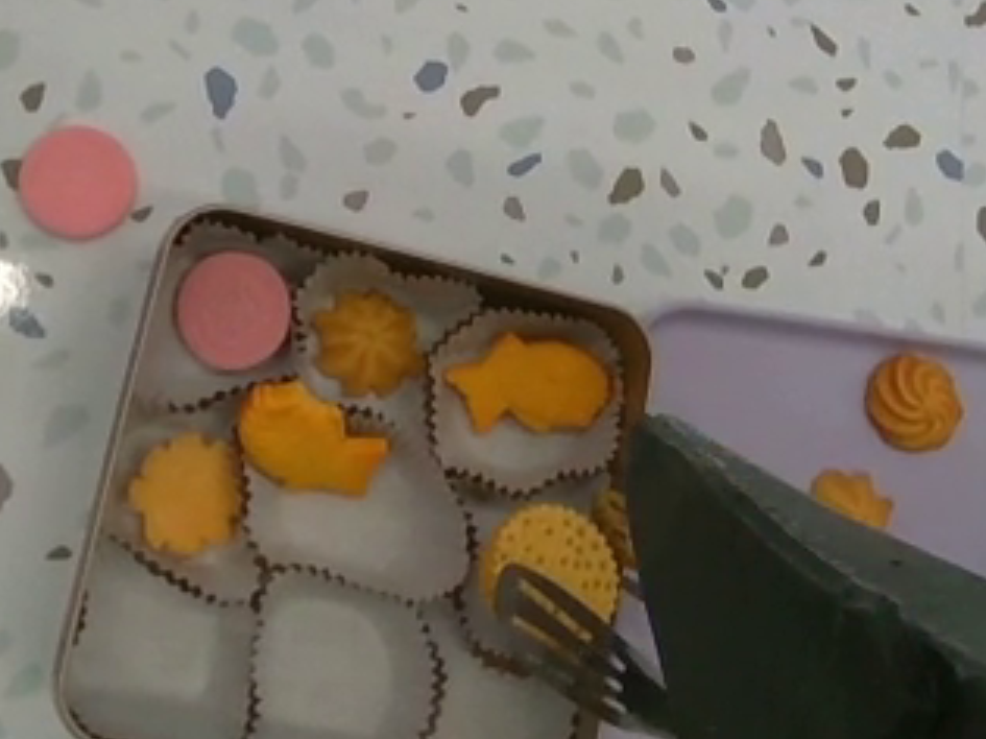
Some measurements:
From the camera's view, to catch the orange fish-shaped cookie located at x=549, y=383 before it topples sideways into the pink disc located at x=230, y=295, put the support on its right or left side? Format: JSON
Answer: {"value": "left"}
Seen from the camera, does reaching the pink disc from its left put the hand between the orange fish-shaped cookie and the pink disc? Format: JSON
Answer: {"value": "no"}
